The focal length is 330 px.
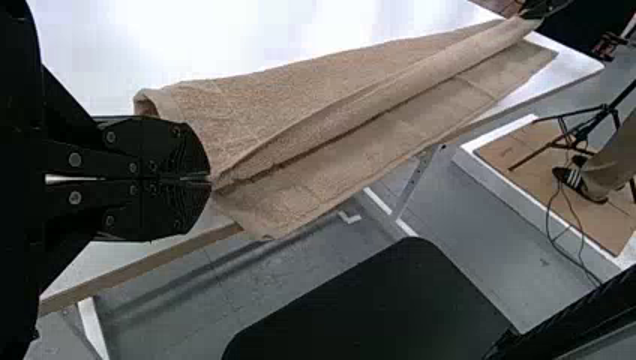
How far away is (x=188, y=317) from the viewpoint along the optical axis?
3.087 ft

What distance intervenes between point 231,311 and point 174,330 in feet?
0.529

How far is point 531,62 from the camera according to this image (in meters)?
0.603

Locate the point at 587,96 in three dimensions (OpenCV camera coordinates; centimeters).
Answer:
(235.9, -71.9, 281.8)

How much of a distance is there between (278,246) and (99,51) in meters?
0.921

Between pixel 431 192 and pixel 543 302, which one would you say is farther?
pixel 431 192

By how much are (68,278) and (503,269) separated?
4.863 ft

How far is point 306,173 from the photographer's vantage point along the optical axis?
277 mm

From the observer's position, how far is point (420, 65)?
0.436 metres

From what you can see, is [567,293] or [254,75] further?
[567,293]

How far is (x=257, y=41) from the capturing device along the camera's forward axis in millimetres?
432

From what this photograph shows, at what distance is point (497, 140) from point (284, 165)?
1879mm

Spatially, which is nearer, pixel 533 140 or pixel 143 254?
pixel 143 254

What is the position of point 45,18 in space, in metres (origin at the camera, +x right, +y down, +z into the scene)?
(-0.308, -0.181, 0.365)

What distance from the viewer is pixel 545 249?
4.732 ft

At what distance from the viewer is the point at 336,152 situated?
306 millimetres

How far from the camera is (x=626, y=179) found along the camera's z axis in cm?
151.7
